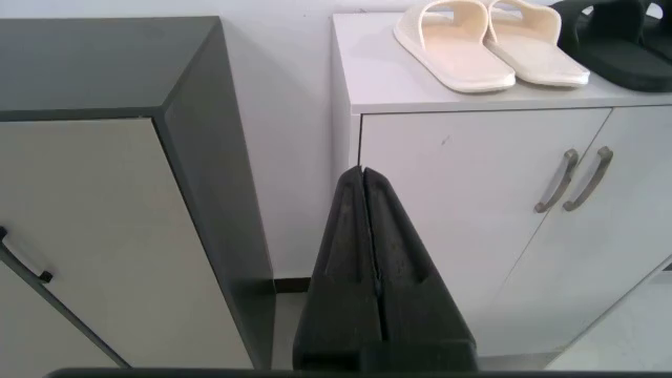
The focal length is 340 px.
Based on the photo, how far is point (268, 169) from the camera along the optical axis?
63.0 centimetres

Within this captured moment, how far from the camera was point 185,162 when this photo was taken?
326 millimetres

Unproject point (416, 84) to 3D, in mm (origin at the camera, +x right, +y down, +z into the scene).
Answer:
(69, -95, 299)

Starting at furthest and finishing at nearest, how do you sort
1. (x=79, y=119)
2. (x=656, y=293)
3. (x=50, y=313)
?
1. (x=656, y=293)
2. (x=50, y=313)
3. (x=79, y=119)

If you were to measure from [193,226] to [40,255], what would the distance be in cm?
18.9

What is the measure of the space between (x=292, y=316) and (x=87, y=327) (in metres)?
0.459

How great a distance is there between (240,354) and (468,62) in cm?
57.4

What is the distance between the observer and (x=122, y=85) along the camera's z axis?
30.2 centimetres

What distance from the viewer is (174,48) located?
14.20 inches

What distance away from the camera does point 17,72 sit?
0.317 metres

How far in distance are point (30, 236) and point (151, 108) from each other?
0.763 ft

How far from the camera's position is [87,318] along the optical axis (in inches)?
19.22

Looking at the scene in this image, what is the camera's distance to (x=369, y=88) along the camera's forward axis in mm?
293

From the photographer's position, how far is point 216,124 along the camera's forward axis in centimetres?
42.6

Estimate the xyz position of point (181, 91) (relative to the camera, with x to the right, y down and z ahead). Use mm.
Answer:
(-144, -94, 316)

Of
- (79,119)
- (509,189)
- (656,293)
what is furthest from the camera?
(656,293)

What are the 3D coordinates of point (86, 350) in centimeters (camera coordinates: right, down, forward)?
(-40.8, 25.6, 55.4)

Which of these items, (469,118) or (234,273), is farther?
(234,273)

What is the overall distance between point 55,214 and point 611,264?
2.265 feet

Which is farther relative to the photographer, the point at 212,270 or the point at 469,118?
the point at 212,270

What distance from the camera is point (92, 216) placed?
35.2 centimetres

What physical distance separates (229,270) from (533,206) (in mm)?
386

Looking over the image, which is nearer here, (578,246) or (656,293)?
(578,246)
